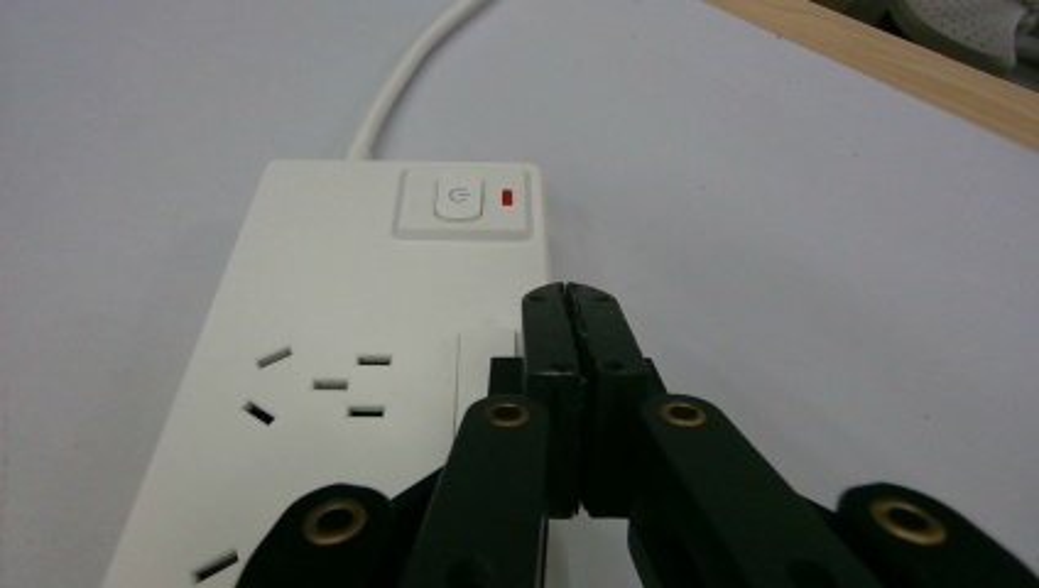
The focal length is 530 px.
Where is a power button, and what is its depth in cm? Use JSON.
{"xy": [459, 187], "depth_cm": 15.4}
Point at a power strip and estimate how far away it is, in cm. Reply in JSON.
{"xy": [388, 263], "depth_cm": 14.0}
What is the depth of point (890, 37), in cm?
30.6
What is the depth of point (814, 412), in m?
0.145
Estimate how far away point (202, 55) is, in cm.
23.8
